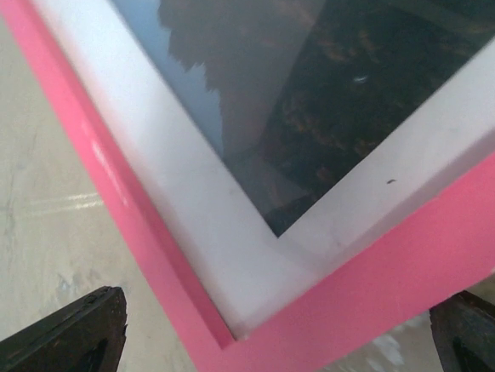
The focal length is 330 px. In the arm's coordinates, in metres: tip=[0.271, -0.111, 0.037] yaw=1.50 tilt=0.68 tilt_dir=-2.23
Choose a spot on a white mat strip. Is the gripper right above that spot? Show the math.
White mat strip: pixel (196, 213)
Going straight down, the gripper lands at: (307, 285)
Offset right in the picture ≈ -0.060 m
Offset up in the picture ≈ 0.018 m
Picture right, in the arm's axes = (cos(yaw), sin(yaw)) = (cos(1.50), sin(1.50)) = (0.071, 0.997)
Picture up, in the arm's axes = (-sin(yaw), cos(yaw)) = (-0.997, 0.071)
Move = offset right · picture right + offset up · picture up = -0.060 · (0.071, 0.997) + 0.018 · (-0.997, 0.071) = (-0.022, -0.059) m
Goal = tip + move = (0.271, -0.111) + (-0.022, -0.059) = (0.249, -0.170) m
Distance to move = √((-0.022)² + (-0.059)²) = 0.063 m
Lined up (within 0.02 m)? 0.063 ≥ 0.02, so no
